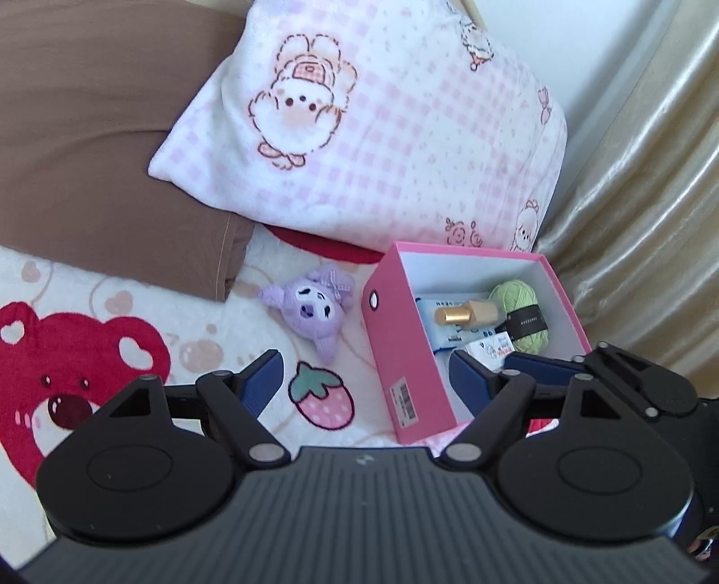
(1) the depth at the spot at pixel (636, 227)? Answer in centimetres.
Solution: 55.0 cm
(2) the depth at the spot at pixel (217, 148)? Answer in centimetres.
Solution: 30.0 cm
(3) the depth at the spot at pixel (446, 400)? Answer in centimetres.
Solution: 27.1 cm
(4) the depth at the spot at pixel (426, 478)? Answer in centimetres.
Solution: 5.4 cm
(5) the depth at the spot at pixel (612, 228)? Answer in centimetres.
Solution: 63.2 cm
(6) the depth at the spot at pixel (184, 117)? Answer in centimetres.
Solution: 27.8 cm
